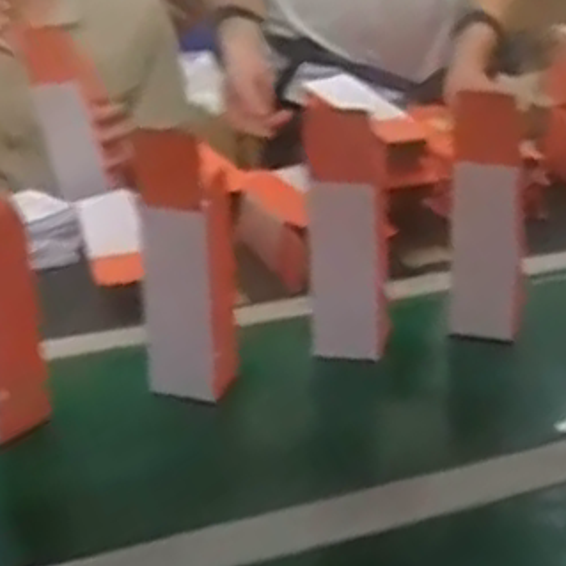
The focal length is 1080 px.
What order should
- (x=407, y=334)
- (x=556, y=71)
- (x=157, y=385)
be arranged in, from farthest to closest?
(x=556, y=71) > (x=407, y=334) > (x=157, y=385)

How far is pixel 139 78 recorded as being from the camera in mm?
1526

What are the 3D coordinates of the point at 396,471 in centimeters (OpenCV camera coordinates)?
(11.3, 18.6, 108.4)

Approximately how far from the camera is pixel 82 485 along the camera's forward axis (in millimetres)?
989

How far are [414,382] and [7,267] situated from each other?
551 millimetres

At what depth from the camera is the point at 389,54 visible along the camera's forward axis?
4.856ft

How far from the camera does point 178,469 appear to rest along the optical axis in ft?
3.333

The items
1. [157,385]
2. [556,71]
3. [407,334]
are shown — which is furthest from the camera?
[556,71]

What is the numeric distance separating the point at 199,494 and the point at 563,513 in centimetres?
54.4

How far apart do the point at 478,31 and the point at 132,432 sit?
770 mm

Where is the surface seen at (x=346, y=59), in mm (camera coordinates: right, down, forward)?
(91, -319, 1532)

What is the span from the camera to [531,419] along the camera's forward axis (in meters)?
1.067

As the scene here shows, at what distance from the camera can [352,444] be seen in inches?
40.82

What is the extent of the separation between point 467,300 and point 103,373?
0.348 meters

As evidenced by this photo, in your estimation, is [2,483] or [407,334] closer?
[2,483]

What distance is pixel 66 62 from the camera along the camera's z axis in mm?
1301

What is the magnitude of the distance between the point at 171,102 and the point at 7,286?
729 mm

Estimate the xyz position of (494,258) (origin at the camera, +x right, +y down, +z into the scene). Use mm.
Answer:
(200, -23, 1017)

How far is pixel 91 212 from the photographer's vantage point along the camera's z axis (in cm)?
122.7

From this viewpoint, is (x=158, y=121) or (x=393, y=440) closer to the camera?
(x=393, y=440)

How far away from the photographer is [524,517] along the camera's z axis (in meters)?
1.358

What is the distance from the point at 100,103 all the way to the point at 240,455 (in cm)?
50.6

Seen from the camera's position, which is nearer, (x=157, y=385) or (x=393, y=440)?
(x=157, y=385)
